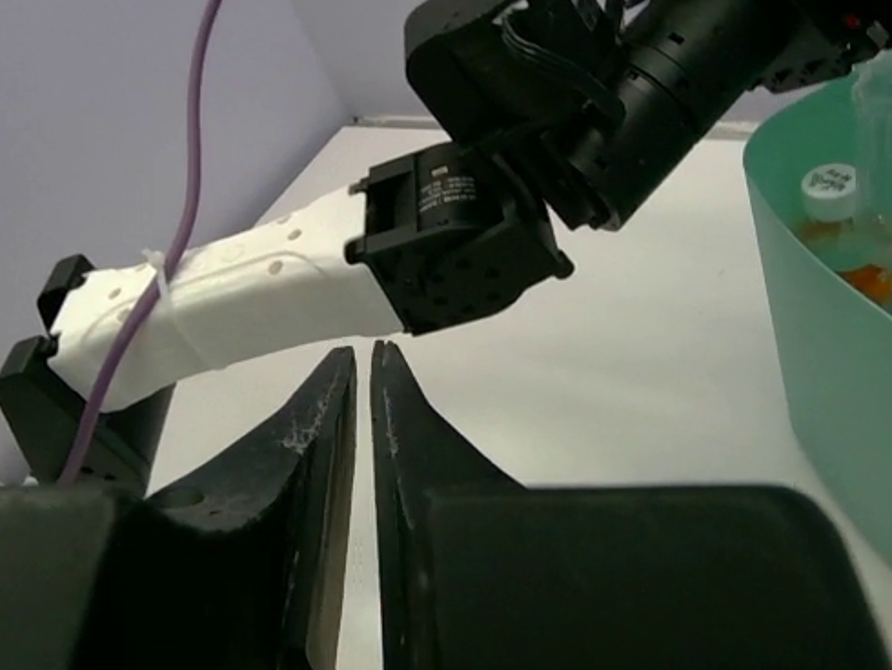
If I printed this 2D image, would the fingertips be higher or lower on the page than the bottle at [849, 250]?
Lower.
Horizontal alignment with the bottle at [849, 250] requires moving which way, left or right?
right
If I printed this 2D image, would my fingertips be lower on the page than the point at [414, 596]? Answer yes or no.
No.
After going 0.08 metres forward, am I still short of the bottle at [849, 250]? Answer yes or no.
Yes.
